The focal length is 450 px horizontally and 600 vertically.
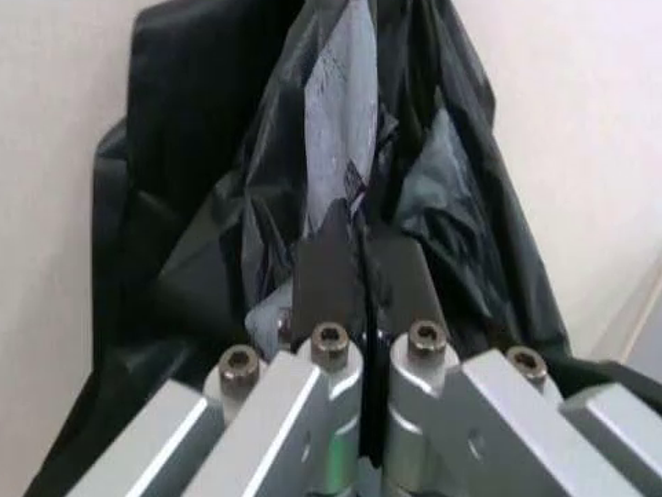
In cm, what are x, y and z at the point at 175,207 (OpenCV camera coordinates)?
(-9.3, -1.9, 26.1)

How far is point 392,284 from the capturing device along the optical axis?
11.0cm

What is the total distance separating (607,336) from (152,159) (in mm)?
618

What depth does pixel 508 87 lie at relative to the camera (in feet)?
1.25

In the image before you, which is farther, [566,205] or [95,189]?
[566,205]

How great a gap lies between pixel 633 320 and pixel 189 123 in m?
0.64

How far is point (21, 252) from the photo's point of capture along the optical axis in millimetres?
270

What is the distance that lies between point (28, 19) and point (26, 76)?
0.92 inches

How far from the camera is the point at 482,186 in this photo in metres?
0.23

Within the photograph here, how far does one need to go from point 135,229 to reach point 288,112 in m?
0.15

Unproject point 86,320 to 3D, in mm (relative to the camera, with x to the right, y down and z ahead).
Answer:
(-173, 38, 305)

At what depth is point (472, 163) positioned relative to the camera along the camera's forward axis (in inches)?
9.28

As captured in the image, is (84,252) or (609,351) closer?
(84,252)

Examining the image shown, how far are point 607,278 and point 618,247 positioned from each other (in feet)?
0.11

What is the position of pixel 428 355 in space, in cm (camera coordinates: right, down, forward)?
(2.0, 1.6, 9.1)

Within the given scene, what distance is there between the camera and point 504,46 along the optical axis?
36.1 centimetres

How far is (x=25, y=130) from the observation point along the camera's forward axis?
0.25m

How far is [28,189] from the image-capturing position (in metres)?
0.26

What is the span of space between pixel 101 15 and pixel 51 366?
0.622ft

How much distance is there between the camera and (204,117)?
248 mm

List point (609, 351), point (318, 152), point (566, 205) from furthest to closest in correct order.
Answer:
point (609, 351) → point (566, 205) → point (318, 152)

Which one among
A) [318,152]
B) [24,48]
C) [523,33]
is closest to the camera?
[318,152]

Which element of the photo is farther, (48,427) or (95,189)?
(48,427)
